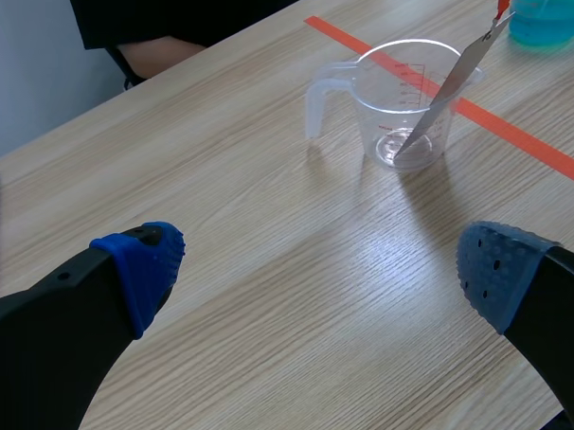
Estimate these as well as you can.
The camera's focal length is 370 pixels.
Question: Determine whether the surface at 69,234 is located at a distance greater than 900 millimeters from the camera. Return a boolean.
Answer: false

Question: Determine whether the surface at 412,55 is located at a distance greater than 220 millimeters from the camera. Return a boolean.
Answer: true

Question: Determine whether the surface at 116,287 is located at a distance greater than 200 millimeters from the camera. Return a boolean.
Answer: false

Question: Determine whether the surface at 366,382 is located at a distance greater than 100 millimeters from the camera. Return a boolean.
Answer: true

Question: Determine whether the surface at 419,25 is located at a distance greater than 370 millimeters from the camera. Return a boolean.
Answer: true

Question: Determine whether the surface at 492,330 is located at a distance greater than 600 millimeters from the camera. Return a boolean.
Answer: false

